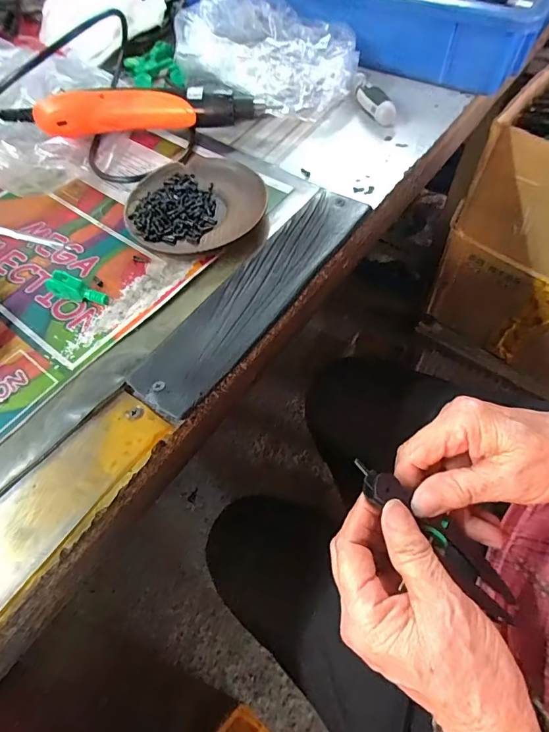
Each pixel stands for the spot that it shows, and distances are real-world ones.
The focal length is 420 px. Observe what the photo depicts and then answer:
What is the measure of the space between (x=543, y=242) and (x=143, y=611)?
2.865ft

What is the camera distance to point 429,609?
0.658ft

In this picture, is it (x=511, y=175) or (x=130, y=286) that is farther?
(x=511, y=175)

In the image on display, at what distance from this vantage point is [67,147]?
0.393 metres

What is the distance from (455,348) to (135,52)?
642 millimetres

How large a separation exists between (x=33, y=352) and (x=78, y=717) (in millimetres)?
678

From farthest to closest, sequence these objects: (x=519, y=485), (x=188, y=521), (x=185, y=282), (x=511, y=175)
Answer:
1. (x=188, y=521)
2. (x=511, y=175)
3. (x=185, y=282)
4. (x=519, y=485)

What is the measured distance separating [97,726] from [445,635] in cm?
72.2

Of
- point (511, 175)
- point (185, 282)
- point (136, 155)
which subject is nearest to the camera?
point (185, 282)

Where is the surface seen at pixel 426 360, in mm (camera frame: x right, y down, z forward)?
(277, -10, 760)

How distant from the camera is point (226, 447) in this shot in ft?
2.980

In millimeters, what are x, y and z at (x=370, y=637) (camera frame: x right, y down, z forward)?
(46, 132, 203)

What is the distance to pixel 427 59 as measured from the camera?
0.429 metres

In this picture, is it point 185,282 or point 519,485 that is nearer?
point 519,485

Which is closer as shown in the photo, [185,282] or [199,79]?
[185,282]

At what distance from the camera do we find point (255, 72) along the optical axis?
41.8 cm

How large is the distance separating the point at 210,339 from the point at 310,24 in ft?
1.384

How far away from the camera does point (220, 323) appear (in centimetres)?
28.3

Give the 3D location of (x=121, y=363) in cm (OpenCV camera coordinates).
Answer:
(-10.2, -0.2, 27.7)

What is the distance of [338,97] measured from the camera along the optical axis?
417 mm

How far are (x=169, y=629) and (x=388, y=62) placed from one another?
36.04 inches

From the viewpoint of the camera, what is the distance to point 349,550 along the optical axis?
22.7 cm

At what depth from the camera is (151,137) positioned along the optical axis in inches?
16.72
